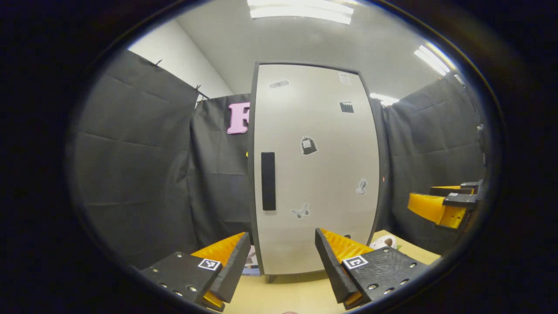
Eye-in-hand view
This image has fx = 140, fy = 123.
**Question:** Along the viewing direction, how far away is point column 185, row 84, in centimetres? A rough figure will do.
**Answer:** approx. 94 centimetres

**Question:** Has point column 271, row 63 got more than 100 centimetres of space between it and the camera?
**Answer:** no

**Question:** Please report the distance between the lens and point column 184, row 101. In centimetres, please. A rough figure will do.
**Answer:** approx. 96 centimetres

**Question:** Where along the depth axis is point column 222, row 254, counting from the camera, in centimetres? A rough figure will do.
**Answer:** approx. 8 centimetres

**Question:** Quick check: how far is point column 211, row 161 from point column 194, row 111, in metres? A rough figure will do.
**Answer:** approx. 0.63 metres

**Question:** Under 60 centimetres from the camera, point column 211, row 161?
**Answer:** no

